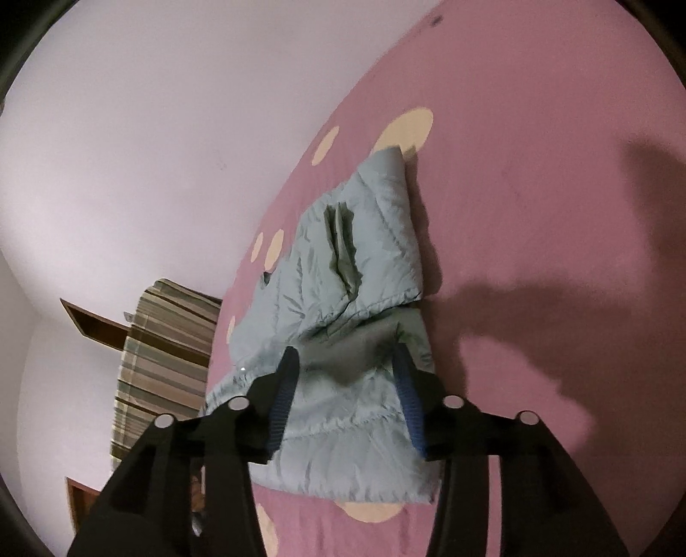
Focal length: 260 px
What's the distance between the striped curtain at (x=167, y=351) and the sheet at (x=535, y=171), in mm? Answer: I'd say 1395 mm.
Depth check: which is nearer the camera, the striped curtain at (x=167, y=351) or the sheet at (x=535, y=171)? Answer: The sheet.
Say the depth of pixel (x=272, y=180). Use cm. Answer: About 78.8 cm from the camera.
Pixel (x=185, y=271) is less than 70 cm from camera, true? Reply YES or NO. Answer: NO.
